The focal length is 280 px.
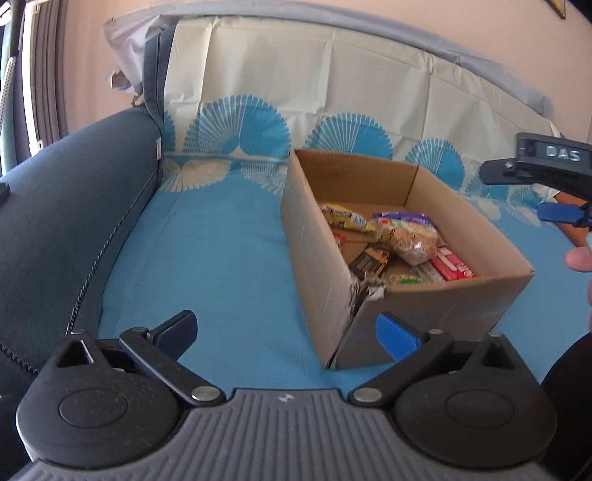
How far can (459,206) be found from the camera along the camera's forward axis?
1.342 ft

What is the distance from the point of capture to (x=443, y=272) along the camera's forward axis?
1.234 feet

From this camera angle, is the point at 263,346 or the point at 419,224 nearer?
the point at 263,346

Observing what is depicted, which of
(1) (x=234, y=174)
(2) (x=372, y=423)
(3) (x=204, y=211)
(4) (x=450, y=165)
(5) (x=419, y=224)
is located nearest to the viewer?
(2) (x=372, y=423)

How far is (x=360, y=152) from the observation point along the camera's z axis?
0.708 metres

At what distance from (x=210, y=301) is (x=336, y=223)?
0.790ft

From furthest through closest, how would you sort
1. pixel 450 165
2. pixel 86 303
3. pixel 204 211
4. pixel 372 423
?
1. pixel 450 165
2. pixel 204 211
3. pixel 86 303
4. pixel 372 423

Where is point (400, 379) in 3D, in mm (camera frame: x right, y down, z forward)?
(31, 36, 65)

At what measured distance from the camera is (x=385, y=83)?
0.630 metres

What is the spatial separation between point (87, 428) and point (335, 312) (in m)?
0.223

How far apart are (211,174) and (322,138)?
0.298m

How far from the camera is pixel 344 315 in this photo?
22.6 cm

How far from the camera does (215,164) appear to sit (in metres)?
0.655

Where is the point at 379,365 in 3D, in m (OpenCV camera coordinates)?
(0.105, 0.135, 0.286)

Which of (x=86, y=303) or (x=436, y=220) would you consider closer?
(x=86, y=303)

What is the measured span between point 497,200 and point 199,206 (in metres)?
1.037

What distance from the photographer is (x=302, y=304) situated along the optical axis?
35.0cm

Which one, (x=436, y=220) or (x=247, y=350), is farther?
(x=436, y=220)

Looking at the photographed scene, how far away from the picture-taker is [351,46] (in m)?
0.577

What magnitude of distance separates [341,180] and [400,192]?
0.142m

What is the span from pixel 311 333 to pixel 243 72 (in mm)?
610

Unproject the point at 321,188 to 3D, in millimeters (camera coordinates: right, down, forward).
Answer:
(64, -116, 527)

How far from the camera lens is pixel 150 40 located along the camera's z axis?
480 mm
